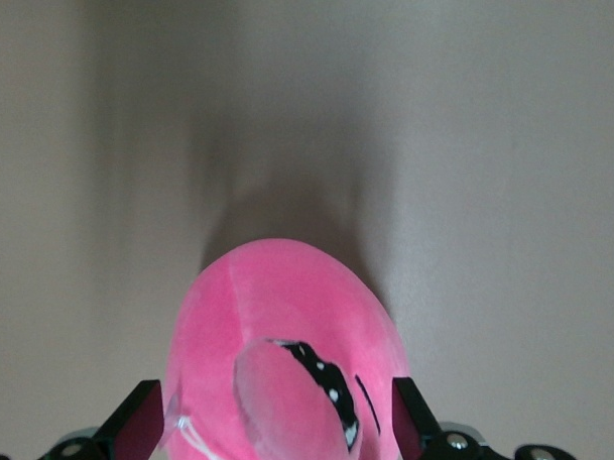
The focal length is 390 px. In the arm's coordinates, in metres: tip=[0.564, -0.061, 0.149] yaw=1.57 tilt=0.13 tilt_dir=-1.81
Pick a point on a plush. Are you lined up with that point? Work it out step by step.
Plush: pixel (280, 334)
Where the gripper would land: (278, 385)
Offset right in the picture ≈ -0.002 m
Offset up in the picture ≈ 0.016 m
Picture right, in the arm's axes = (cos(yaw), sin(yaw)) = (cos(1.57), sin(1.57)) = (0.001, 1.000)
Picture up, in the arm's axes = (-sin(yaw), cos(yaw)) = (-1.000, 0.001)
Move = offset right × picture right + offset up × picture up = -0.002 × (0.001, 1.000) + 0.016 × (-1.000, 0.001) = (-0.016, -0.002) m
Goal = tip + move = (0.564, -0.061) + (-0.016, -0.002) = (0.548, -0.063) m
Length of the move = √((-0.016)² + (-0.002)²) = 0.016 m
Lined up (within 0.02 m)? 0.016 < 0.02, so yes
